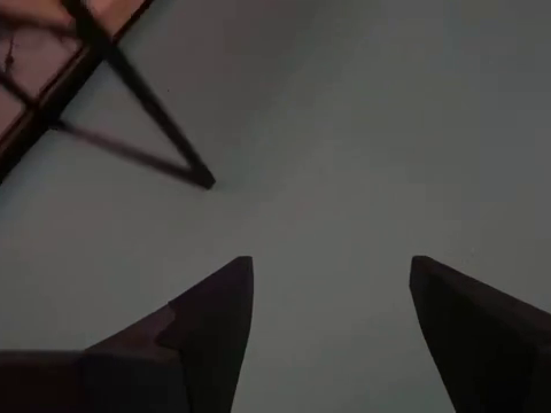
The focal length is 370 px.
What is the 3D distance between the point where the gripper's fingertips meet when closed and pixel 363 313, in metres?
0.141

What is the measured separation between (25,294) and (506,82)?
419mm

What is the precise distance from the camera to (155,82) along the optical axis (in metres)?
0.381

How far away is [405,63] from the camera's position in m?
0.315

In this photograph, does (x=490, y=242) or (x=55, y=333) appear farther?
(x=55, y=333)

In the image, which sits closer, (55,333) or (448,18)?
(55,333)

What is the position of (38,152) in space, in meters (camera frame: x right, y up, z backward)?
(-0.231, 0.053, -0.377)

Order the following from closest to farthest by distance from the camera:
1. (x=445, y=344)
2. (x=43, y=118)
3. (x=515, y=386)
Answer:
1. (x=515, y=386)
2. (x=445, y=344)
3. (x=43, y=118)

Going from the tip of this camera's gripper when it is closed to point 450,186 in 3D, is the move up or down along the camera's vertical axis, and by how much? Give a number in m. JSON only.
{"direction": "up", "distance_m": 0.034}

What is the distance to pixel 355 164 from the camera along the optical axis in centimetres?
28.3

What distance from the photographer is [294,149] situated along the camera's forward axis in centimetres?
30.3

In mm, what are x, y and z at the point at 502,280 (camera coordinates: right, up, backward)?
(141, -46, -221)

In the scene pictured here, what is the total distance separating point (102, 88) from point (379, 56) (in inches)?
11.04

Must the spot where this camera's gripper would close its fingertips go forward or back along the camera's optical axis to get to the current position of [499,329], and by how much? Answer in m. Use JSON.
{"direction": "back", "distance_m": 0.045}

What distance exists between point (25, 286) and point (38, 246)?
34 millimetres

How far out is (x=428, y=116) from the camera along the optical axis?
286 mm

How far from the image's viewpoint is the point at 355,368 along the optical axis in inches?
8.72

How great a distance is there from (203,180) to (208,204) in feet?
0.064

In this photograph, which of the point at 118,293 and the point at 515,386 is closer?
the point at 515,386

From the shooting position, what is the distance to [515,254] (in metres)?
0.226

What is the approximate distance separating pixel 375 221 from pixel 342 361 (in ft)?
0.315

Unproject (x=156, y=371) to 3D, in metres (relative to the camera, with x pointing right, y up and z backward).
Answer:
(-0.017, -0.023, -0.053)

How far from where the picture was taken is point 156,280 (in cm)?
28.2

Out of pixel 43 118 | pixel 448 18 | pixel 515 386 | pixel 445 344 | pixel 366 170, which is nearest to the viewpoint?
pixel 515 386

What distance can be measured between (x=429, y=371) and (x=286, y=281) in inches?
4.13

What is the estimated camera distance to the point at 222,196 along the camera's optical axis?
0.985ft

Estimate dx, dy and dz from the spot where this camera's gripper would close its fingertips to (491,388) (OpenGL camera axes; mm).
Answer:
(23, -14, 42)
